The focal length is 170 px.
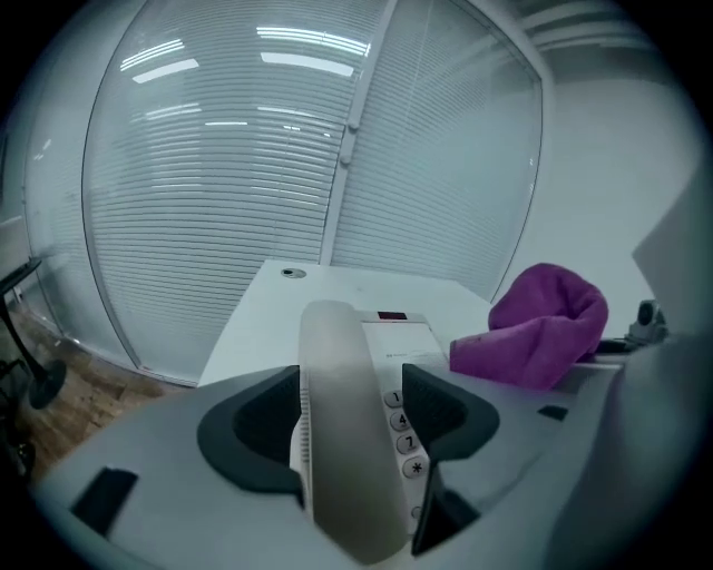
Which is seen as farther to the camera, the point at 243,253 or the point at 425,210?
the point at 425,210

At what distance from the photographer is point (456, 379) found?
0.064 meters

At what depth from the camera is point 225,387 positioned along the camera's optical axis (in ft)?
0.171

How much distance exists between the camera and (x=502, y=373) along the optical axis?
0.233 feet

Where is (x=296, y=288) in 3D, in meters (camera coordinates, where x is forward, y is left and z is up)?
(0.368, 0.140, -0.011)

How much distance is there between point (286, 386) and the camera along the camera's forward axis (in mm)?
74

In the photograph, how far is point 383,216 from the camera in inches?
21.36

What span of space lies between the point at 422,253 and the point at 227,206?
0.697 meters

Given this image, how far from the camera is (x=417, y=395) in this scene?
75 millimetres

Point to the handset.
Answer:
[343, 429]

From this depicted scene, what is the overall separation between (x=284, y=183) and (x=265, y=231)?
0.152m

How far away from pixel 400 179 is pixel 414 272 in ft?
1.192

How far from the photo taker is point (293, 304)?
0.311m

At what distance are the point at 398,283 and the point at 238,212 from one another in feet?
1.809

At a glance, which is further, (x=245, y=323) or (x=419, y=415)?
(x=245, y=323)

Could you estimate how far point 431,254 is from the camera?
665mm

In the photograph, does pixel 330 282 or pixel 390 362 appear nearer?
pixel 390 362

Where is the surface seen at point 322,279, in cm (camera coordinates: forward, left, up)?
(44.6, 9.7, 1.1)
